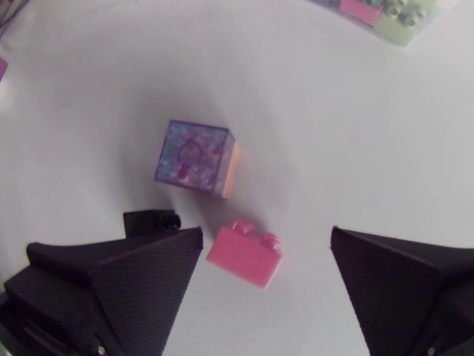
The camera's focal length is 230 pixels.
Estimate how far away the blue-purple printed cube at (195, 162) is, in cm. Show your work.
Actual span: about 3.0 cm
Edge pixels: (190, 188), (204, 125)
Apparent span = sqrt((204 - 190)^2 + (188 - 125)^2) = 65 px
Distance from the camera = focal length * actual span / apparent span = 230 * 3.0 / 65 = 10.6 cm
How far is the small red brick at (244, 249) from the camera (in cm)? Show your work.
Actual span: about 3.2 cm
Edge pixels: (216, 235), (277, 267)
Apparent span = sqrt((277 - 216)^2 + (267 - 235)^2) = 69 px
Distance from the camera = focal length * actual span / apparent span = 230 * 3.2 / 69 = 10.7 cm
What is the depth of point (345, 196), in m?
0.136
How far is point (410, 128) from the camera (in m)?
0.142
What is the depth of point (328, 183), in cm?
13.8
